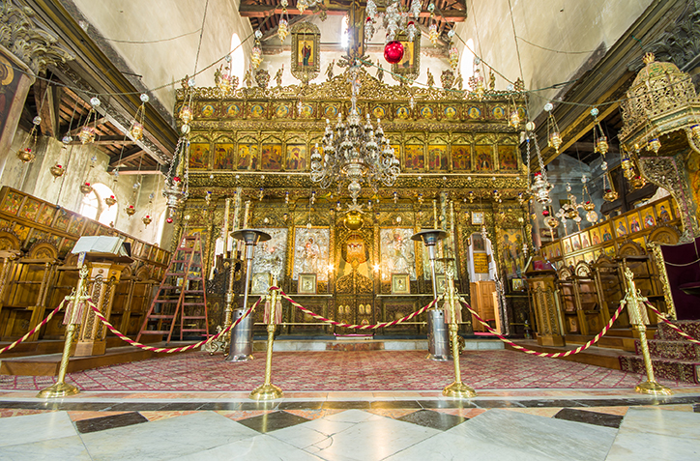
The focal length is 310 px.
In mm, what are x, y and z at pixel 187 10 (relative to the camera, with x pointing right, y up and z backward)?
(-5186, 7017, -9766)

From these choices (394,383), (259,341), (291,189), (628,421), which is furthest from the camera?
(291,189)

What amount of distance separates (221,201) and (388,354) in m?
7.31

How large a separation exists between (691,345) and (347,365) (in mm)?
4031

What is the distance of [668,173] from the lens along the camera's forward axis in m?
5.02

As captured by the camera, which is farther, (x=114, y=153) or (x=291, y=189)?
(x=114, y=153)

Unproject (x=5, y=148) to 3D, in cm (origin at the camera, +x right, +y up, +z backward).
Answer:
(-539, 129, -480)

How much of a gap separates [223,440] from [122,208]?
595 inches

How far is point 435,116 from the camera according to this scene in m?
10.3

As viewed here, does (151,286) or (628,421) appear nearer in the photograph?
(628,421)

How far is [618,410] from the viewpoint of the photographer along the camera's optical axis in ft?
6.98

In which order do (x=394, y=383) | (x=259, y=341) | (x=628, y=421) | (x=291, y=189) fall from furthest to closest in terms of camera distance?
(x=291, y=189) > (x=259, y=341) > (x=394, y=383) > (x=628, y=421)

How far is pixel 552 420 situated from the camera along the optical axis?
190 cm

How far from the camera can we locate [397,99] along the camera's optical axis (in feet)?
33.5

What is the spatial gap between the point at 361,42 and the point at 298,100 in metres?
2.71

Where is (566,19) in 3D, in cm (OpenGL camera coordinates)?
(568, 554, -807)

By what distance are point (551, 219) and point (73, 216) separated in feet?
43.4

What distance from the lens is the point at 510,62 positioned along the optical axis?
10.8 meters

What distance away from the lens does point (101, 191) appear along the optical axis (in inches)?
481

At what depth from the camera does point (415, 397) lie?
254cm

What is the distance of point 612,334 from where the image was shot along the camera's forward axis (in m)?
5.46

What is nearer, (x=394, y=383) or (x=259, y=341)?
(x=394, y=383)

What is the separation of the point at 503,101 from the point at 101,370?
1210cm
